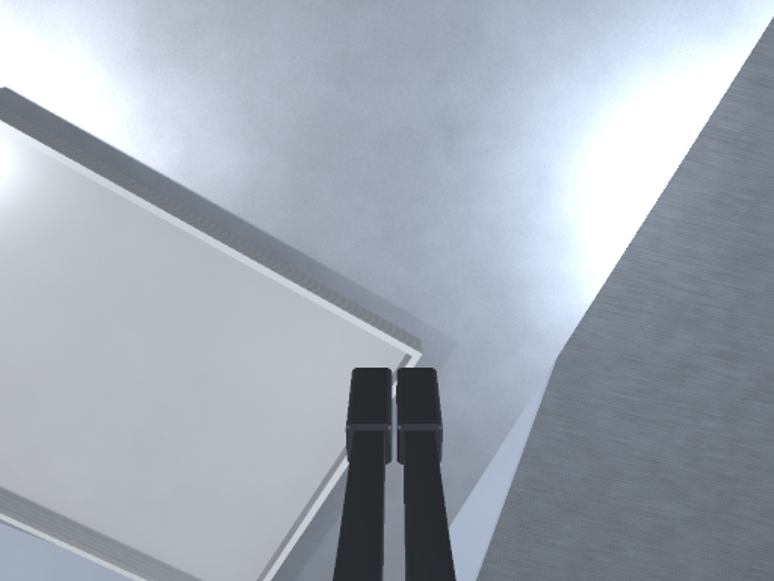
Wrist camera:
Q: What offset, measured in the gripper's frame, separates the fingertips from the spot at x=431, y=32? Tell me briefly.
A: It's 0.5 in right, 2.9 in up and 4.9 in forward.
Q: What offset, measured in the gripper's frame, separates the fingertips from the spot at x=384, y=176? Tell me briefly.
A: It's 0.2 in left, 0.8 in up and 4.6 in forward.
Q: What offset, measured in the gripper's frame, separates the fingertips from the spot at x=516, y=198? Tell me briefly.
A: It's 2.0 in right, 0.5 in up and 4.5 in forward.
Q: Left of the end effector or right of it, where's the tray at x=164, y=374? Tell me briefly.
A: Left, that's it.
